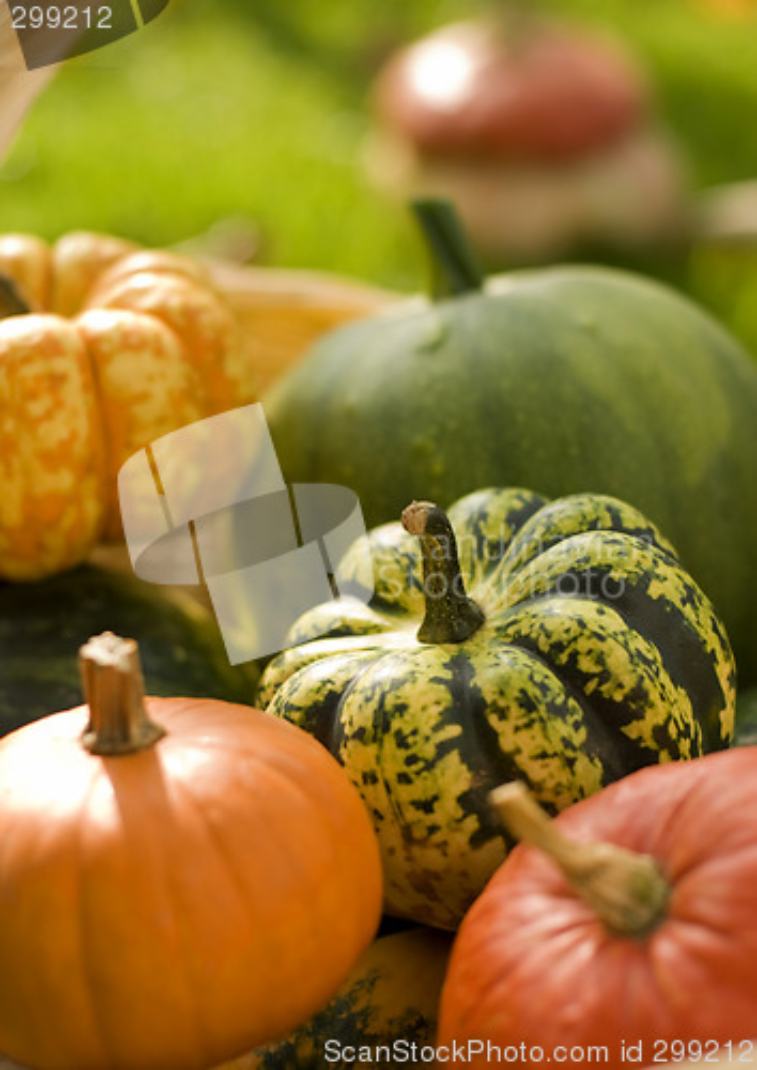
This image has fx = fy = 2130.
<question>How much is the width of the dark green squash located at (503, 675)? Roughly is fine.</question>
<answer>About 11 centimetres</answer>
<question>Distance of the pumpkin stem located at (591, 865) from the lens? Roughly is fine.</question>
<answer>About 49 centimetres</answer>
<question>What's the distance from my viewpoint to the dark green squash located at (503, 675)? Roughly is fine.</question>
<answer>About 57 centimetres</answer>
